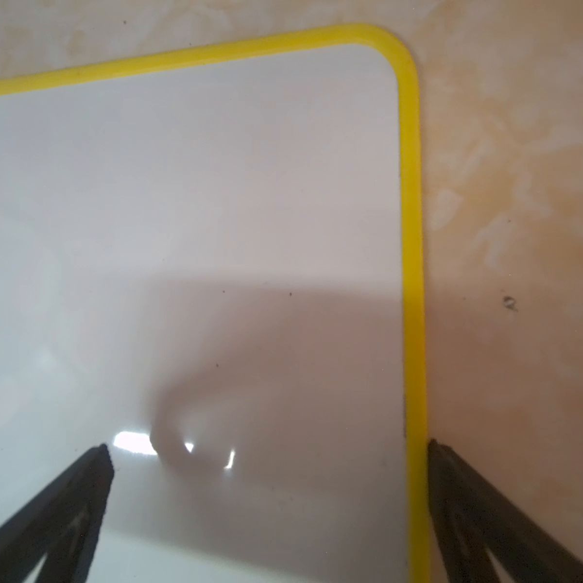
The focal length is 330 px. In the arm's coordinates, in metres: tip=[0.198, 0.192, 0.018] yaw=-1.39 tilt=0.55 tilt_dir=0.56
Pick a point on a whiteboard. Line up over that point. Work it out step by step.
Whiteboard: pixel (110, 262)
Going straight down, the gripper lands at: (270, 451)
Gap right in the image ~ -0.060 m
Gap up in the image ~ 0.060 m
Image right, in the arm's axes = (cos(yaw), sin(yaw)) = (cos(-1.39), sin(-1.39)) = (0.180, -0.984)
Image up, in the arm's axes = (-sin(yaw), cos(yaw)) = (0.984, 0.180)
Move = gap right * image right + gap up * image up = -0.060 * (0.180, -0.984) + 0.060 * (0.984, 0.180) = (0.048, 0.070) m
Target = tip + move = (0.198, 0.192) + (0.048, 0.070) = (0.246, 0.262) m
Distance to move = sqrt(0.048**2 + 0.070**2) = 0.085 m
Already lined up (within 0.02 m)? 0.085 >= 0.02, so no
